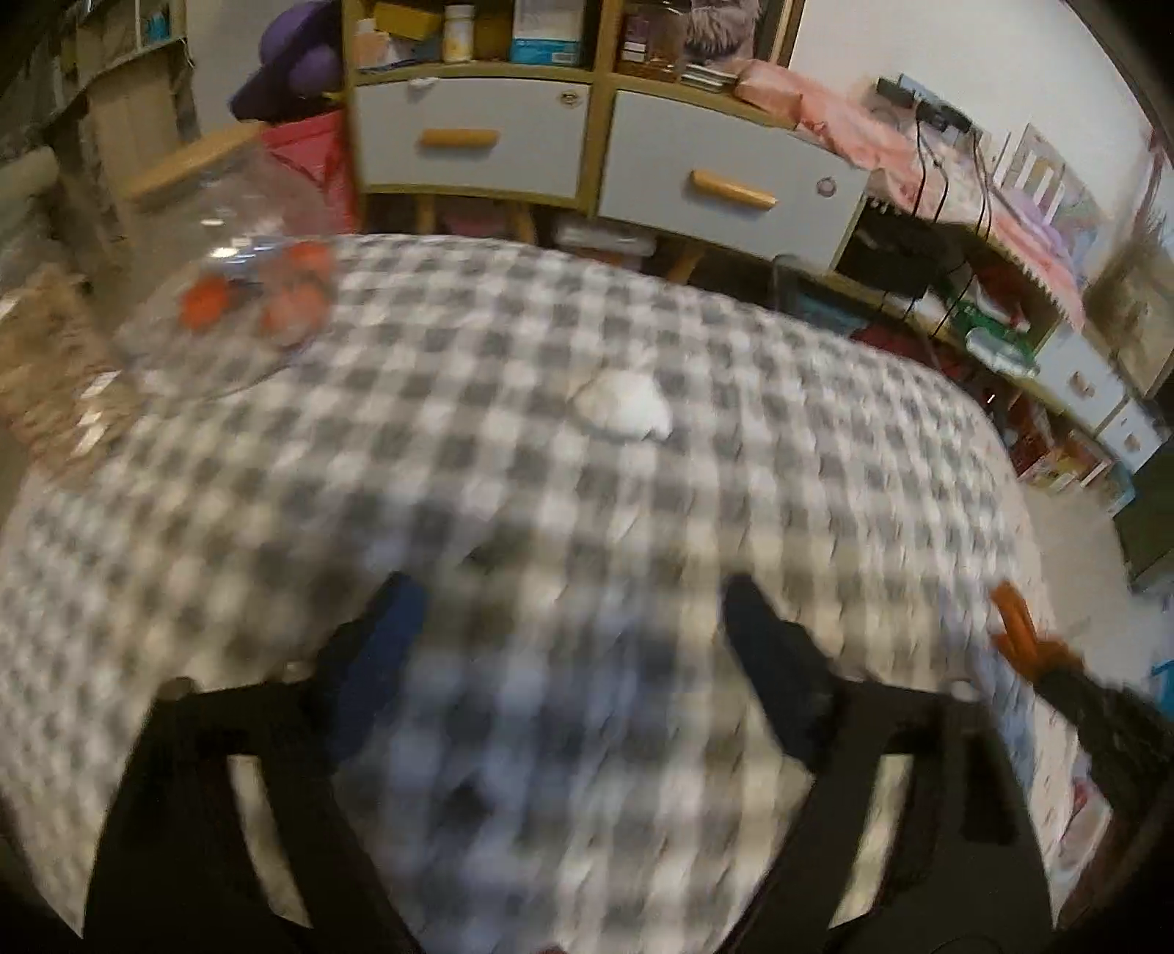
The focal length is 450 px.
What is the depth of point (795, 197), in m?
0.48
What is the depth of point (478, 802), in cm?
11.2
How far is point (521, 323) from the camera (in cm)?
23.3
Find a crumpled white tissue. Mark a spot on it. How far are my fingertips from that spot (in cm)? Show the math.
Where the fingertips would meet: at (567, 579), depth ≈ 13.1 cm
Crumpled white tissue: at (624, 404), depth ≈ 18.9 cm
Ahead = object depth − fingertip depth = 18.9 − 13.1 = 5.8 cm
Right of the fingertips ≈ 2.4 cm
Down from the fingertips ≈ -5.9 cm
Straight-line distance = √(ahead² + right² + down²) = √(5.8² + 2.4² + (-5.9)²) = 8.6 cm
